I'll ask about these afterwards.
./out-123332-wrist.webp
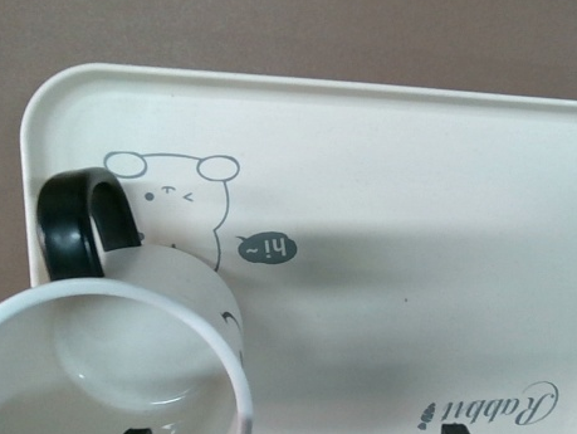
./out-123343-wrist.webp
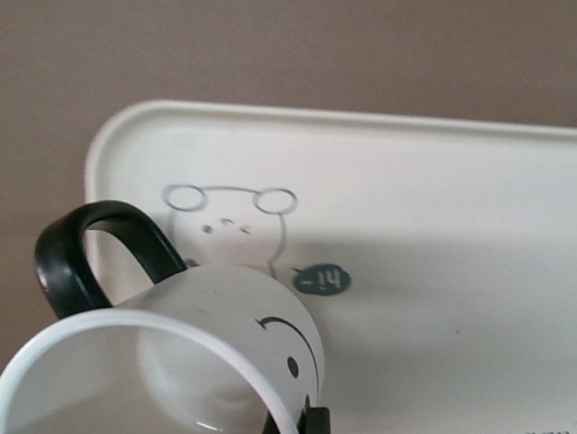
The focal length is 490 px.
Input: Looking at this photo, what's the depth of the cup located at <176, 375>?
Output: Around 20.5 centimetres.
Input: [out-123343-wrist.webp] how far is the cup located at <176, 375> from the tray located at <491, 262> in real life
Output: roughly 16.1 centimetres
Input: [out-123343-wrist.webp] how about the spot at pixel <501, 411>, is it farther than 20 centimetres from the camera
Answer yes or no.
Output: Yes
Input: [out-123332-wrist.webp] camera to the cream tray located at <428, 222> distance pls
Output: I'd say 24.6 centimetres.
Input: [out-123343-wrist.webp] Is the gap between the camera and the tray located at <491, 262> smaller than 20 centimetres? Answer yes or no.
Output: No
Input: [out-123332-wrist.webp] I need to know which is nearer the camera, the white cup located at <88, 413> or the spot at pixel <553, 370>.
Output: The white cup located at <88, 413> is the nearer one.
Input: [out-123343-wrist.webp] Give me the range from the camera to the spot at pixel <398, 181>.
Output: 23.4 centimetres.
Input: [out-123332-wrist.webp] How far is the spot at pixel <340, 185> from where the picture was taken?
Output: Close to 23.9 centimetres.
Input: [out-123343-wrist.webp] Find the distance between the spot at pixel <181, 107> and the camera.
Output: The camera is 22.0 centimetres from the spot at pixel <181, 107>.
